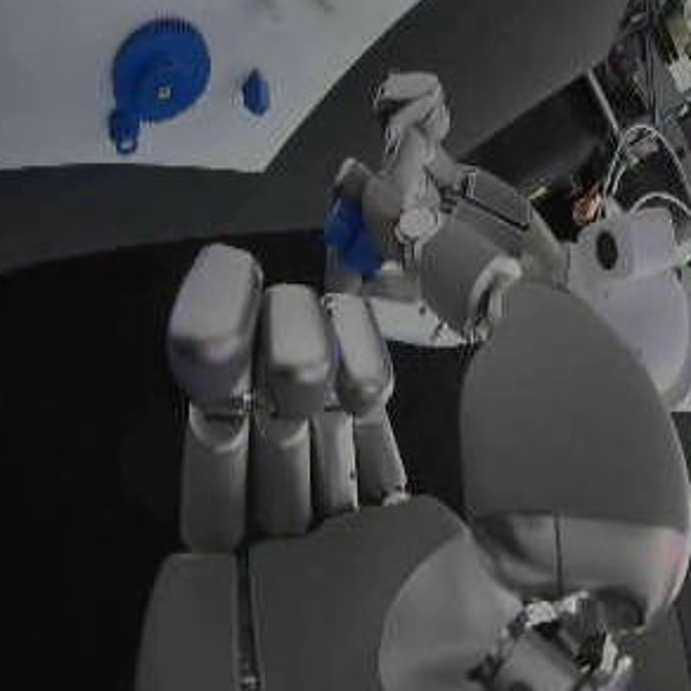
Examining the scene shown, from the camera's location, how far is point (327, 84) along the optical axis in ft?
0.82

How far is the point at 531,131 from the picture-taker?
1.05 m

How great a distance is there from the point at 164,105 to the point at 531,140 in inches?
54.70

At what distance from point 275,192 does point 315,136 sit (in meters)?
0.09

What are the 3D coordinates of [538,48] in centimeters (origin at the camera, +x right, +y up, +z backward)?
(24.9, 32.6, -30.3)

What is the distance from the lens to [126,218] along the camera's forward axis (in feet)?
0.84

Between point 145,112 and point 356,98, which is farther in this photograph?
point 356,98

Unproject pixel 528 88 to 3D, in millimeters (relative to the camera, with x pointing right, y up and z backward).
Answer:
(299, 352, -409)

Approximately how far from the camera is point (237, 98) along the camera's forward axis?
214mm

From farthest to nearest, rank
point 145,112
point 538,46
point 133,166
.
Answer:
point 538,46 → point 133,166 → point 145,112

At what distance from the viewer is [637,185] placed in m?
0.76

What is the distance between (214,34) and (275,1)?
0.135 feet

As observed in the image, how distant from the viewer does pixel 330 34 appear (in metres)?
0.20

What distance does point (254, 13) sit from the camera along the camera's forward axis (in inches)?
6.06

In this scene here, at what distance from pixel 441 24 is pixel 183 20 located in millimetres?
222

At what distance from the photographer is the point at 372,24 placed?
20.2 cm

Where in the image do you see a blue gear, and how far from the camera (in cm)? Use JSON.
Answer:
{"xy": [152, 65], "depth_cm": 13.3}

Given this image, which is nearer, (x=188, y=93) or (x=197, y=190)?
(x=188, y=93)
